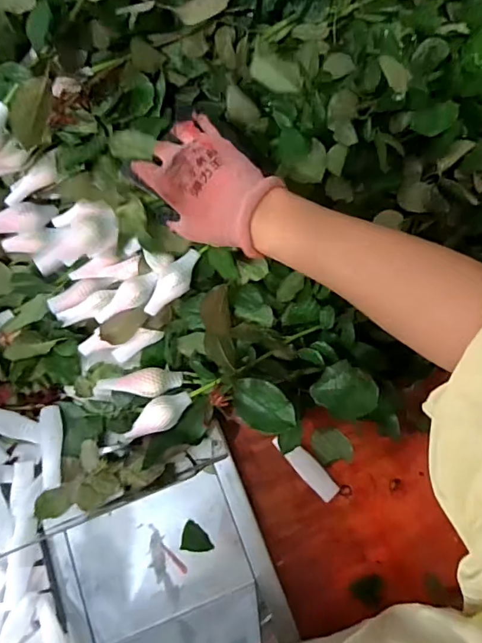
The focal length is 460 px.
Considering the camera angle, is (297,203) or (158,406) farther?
(158,406)

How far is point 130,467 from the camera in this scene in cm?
50.9

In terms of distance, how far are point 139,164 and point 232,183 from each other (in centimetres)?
8.9

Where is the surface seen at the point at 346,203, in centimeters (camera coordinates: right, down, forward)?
(11.1, -12.5, 49.2)

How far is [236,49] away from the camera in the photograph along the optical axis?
18.79 inches

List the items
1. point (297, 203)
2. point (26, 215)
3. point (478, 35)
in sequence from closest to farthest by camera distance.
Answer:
point (297, 203) < point (478, 35) < point (26, 215)

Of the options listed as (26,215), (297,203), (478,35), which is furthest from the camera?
(26,215)

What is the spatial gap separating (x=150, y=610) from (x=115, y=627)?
4.0 centimetres

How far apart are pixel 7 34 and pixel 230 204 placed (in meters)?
0.344

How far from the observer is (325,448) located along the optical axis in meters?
0.544

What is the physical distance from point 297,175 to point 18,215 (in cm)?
33.0

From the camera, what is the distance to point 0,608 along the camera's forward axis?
1.592ft

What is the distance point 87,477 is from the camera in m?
0.499

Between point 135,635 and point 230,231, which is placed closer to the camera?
point 230,231

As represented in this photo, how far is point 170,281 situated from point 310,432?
9.44 inches

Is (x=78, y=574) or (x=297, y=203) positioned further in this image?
(x=78, y=574)

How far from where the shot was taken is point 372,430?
54.1 cm

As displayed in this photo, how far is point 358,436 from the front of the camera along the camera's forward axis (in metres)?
0.543

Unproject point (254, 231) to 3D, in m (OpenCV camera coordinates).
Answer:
(0.011, -0.070, 0.364)

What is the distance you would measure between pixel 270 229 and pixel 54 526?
395 mm

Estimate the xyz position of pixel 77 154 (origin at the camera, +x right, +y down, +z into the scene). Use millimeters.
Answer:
(-174, -178, 495)

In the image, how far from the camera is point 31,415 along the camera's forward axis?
541 mm

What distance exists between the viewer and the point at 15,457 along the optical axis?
0.518 meters
